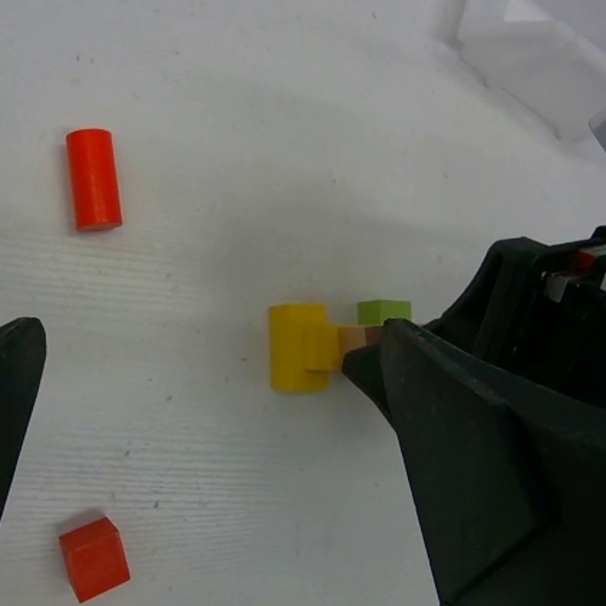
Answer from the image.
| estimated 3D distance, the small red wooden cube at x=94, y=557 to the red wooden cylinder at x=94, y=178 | 0.18 m |
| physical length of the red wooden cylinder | 0.05 m |
